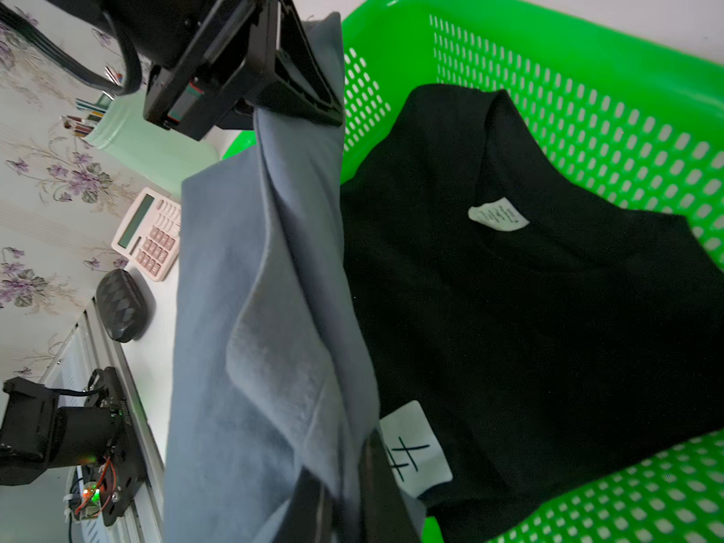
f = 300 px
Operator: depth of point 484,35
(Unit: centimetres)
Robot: 21.6 centimetres
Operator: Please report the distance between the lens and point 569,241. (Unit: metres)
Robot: 0.197 metres
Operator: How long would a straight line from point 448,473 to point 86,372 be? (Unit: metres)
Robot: 0.595 metres
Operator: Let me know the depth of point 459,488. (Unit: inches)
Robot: 7.1 inches
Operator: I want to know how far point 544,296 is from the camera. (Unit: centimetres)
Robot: 19.3 centimetres
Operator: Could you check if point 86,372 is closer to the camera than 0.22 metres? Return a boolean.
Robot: False
